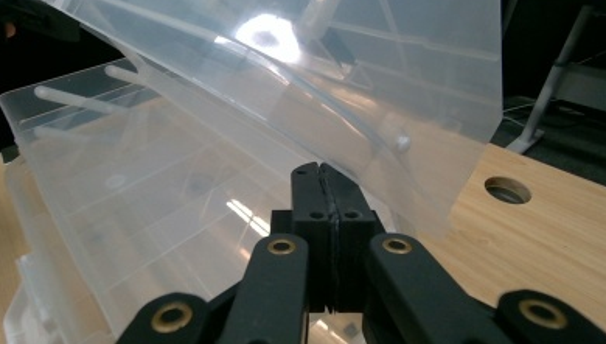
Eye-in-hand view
the spot at pixel column 583, row 184 distance from viewpoint: 41 centimeters
the spot at pixel column 535, row 139 depth value: 159 centimeters
camera depth of the spot at pixel column 603, row 277: 32 centimeters
nearer item, the spot at pixel column 536, row 137 vs the spot at pixel column 132, row 271: the spot at pixel column 132, row 271
camera range to the spot at pixel column 64, row 24: 27 centimeters
viewer distance to the spot at pixel column 513, row 282: 31 centimeters
3D distance between the spot at pixel column 536, row 137 and the spot at pixel column 132, row 271: 182 centimeters
